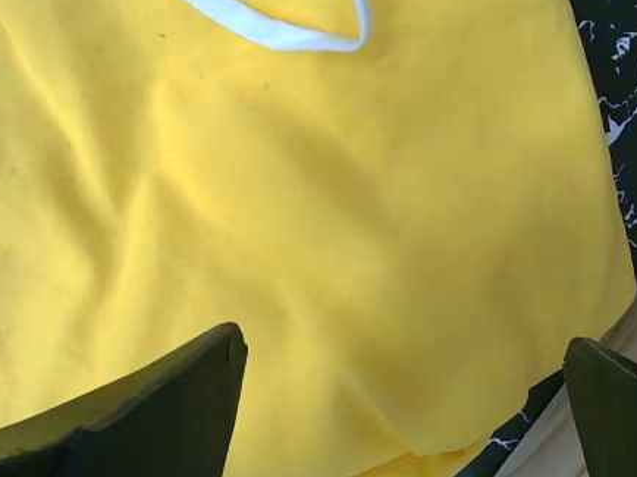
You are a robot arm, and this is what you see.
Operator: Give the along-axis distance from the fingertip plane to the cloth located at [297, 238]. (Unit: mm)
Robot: 66 millimetres
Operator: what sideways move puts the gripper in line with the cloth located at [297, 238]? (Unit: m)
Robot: left: 0.038 metres
